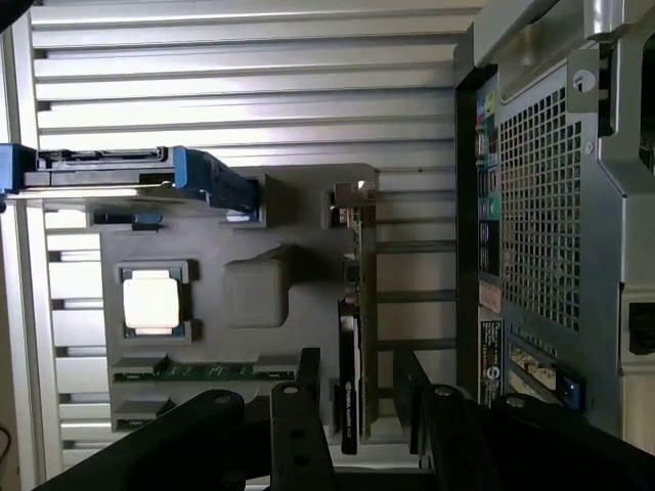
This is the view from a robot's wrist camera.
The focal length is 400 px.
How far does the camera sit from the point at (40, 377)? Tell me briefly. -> 33.5 centimetres, roughly.
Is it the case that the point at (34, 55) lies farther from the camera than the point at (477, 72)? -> Yes.
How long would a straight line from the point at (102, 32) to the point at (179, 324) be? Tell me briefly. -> Looks like 24.0 centimetres.
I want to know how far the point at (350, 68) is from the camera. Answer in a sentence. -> That's 31.3 centimetres.
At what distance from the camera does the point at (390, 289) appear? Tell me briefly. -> Roughly 32.3 centimetres.
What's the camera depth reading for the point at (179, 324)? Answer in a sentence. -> I'd estimate 30.9 centimetres.
